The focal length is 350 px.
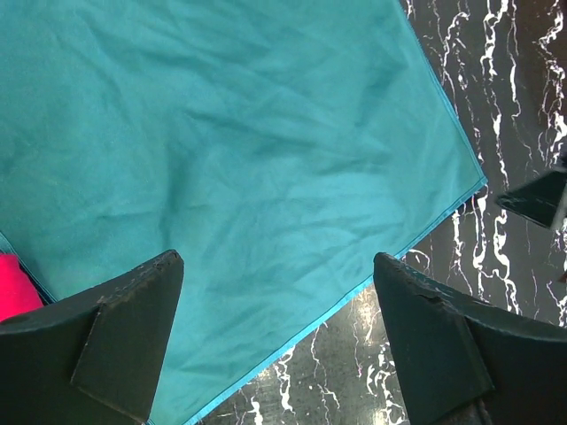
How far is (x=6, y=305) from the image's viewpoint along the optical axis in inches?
10.03

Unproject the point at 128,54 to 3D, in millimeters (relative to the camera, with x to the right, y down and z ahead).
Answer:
(-143, -147, 312)

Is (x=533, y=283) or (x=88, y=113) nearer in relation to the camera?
(x=88, y=113)

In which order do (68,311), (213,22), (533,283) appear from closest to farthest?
(68,311), (213,22), (533,283)

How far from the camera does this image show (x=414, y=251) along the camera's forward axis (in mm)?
422

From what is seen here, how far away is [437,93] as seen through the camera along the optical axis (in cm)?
42.6

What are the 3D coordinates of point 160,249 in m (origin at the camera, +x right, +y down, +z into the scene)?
(-0.118, 0.032, 0.327)

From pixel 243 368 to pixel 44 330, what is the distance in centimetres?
32.5

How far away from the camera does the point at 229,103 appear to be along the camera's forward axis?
1.126 ft

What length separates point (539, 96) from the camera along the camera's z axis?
48.4 centimetres

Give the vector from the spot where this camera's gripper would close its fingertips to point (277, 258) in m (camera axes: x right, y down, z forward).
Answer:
(-0.005, 0.025, 0.216)

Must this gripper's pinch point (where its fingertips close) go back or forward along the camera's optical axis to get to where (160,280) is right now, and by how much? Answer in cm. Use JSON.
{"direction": "back", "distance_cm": 2.9}

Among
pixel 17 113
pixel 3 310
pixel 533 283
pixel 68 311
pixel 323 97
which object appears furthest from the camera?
pixel 533 283

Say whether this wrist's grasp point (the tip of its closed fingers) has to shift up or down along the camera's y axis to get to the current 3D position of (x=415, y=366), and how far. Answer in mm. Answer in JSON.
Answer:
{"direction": "down", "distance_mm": 28}

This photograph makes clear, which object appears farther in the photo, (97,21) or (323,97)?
(323,97)

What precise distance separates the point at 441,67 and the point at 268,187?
0.894 feet

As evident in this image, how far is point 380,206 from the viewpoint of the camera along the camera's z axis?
402 mm

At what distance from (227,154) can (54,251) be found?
17.7cm

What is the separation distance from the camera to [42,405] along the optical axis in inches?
2.55

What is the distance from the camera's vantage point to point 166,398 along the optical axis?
0.33 metres

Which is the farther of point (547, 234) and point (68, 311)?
point (547, 234)

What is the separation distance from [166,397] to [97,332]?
0.30 metres

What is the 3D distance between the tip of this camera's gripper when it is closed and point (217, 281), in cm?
21.2

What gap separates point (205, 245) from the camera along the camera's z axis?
0.34m

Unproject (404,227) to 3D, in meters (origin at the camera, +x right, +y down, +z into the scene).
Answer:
(0.144, 0.015, 0.414)

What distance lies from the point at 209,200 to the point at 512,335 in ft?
0.99

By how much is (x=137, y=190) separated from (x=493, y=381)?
0.31 m
